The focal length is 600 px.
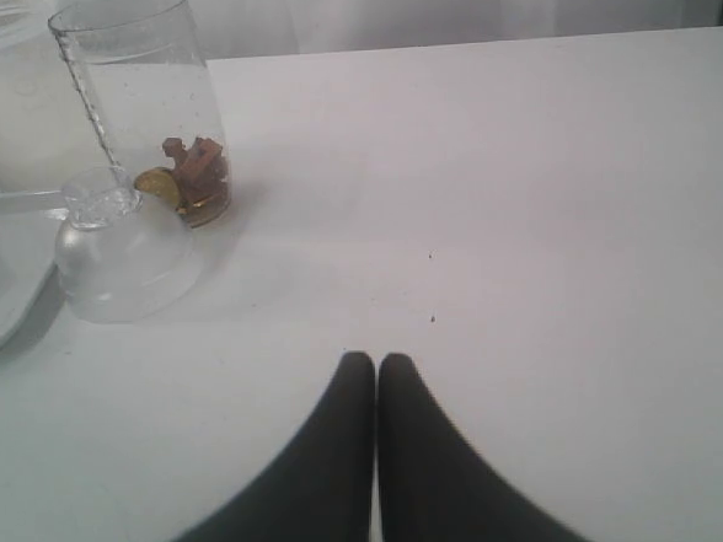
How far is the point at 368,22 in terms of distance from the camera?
0.75m

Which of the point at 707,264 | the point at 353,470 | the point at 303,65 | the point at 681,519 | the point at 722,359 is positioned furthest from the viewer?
the point at 303,65

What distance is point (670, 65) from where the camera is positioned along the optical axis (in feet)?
1.94

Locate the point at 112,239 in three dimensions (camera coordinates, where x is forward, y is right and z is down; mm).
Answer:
(371, -151, -20)

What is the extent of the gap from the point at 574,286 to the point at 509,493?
0.31m

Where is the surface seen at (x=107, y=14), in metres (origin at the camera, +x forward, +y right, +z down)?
(0.410, -0.172, -0.174)

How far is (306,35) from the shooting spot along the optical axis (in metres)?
0.77

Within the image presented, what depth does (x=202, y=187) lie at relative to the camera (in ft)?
1.44

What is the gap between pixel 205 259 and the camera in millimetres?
430

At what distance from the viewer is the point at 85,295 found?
0.39 m

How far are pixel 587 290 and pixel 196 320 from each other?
238 mm

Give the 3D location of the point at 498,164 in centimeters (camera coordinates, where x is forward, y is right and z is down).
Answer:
(48.5, 11.0, -8.6)

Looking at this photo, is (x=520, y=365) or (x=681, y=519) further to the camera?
(x=520, y=365)

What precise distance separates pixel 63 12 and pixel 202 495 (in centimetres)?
32.4

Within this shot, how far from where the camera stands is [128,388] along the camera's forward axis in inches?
13.49

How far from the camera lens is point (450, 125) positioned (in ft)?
1.80

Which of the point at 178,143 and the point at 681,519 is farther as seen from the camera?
the point at 178,143

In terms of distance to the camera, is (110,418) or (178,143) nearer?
(110,418)

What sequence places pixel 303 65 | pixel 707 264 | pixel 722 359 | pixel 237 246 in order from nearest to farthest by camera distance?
1. pixel 722 359
2. pixel 707 264
3. pixel 237 246
4. pixel 303 65

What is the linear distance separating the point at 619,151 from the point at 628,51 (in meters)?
0.23

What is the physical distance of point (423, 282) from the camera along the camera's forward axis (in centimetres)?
38.2

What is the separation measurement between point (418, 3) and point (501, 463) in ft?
2.00

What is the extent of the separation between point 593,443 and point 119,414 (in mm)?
239
